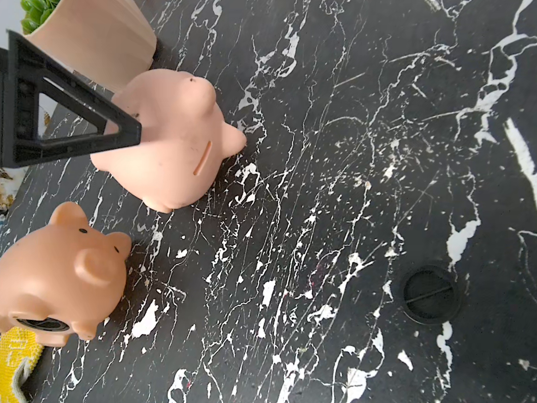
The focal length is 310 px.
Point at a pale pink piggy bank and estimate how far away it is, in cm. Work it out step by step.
Position in the image: (167, 171)
Opposite edges: (123, 187), (210, 83)
Span in pixels = sqrt((210 - 123)**2 + (187 - 83)**2) = 136 px
Real span ~ 11.2 cm
Distance from the camera = focal length * real span / span in pixels = 310 * 11.2 / 136 = 25.5 cm
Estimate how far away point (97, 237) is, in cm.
30.8
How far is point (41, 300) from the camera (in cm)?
27.2
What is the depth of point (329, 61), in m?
0.298
